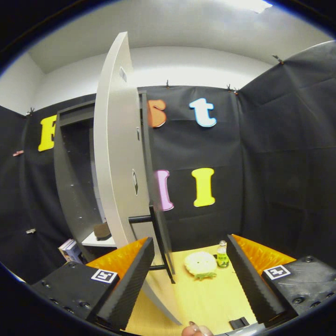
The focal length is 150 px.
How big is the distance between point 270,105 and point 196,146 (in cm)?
58.5

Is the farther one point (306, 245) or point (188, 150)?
point (188, 150)

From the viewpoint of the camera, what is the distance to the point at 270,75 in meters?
0.597

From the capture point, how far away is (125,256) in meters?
0.102

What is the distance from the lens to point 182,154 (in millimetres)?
1016

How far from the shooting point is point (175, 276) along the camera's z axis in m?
0.570

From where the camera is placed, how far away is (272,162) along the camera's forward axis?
74.8 centimetres

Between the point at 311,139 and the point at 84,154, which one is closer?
the point at 311,139

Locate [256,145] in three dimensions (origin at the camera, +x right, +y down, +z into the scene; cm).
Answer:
(57.8, -18.0, 88.3)

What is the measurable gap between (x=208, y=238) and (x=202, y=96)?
1235 millimetres

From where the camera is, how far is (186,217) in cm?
100.9

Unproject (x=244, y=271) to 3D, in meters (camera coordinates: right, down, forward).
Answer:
(0.050, 0.083, 0.072)

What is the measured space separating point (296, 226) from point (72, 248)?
1170mm

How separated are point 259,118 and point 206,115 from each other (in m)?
0.375

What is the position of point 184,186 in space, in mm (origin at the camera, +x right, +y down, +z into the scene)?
(106, 145, 1013)

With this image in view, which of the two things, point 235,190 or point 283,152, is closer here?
point 283,152

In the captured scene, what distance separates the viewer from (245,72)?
1.062 metres

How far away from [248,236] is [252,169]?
597 mm

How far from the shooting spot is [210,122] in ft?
3.341

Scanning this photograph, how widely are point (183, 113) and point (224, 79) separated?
0.572 metres

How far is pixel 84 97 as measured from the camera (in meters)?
0.871
